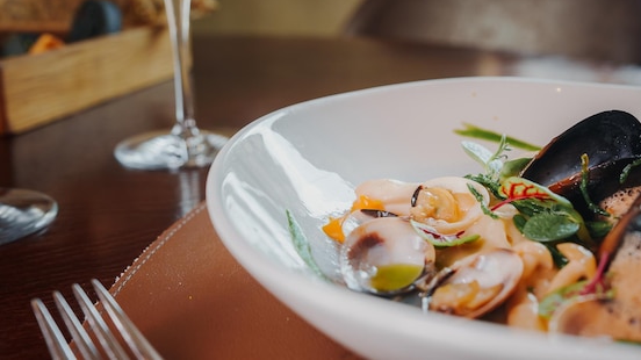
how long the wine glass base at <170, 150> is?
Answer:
Approximately 7.2 cm
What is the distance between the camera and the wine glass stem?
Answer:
Approximately 75.7 cm
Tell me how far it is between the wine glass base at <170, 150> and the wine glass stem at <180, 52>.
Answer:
Approximately 7.3 cm
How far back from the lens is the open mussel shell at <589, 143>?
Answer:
Approximately 53.1 cm
